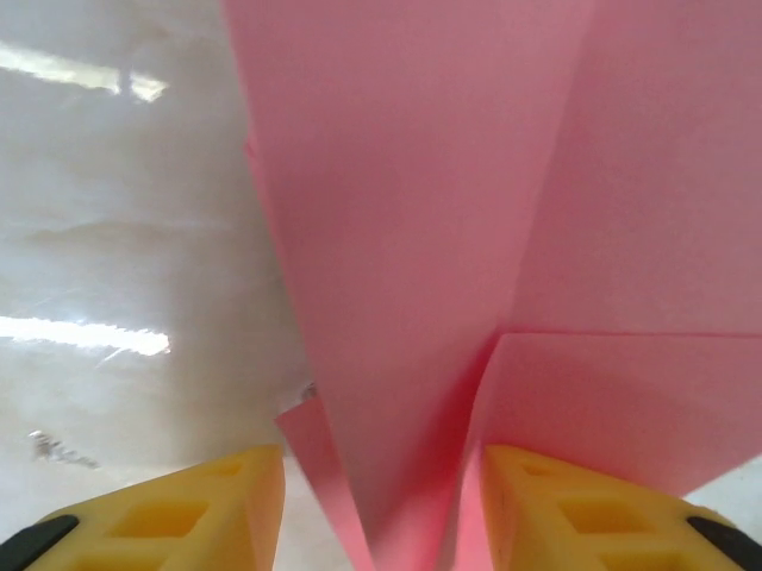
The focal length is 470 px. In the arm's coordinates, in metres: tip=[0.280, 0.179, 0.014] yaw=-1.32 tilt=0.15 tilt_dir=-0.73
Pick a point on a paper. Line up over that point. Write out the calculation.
Paper: pixel (418, 238)
Spot straight below the gripper: (383, 460)
Gap right in the image ≈ 0.006 m
Gap up in the image ≈ 0.047 m
Image right, in the arm's axes = (cos(yaw), sin(yaw)) = (cos(-1.32), sin(-1.32)) = (0.248, -0.969)
Image up, in the arm's axes = (-sin(yaw), cos(yaw)) = (0.969, 0.248)
Move = gap right × image right + gap up × image up = 0.006 × (0.248, -0.969) + 0.047 × (0.969, 0.248) = (0.047, 0.006) m
Goal = tip + move = (0.280, 0.179) + (0.047, 0.006) = (0.327, 0.185) m
Distance to move = √(0.047² + 0.006²) = 0.047 m
Lined up before moving (within 0.02 m)? 0.047 ≥ 0.02, so no
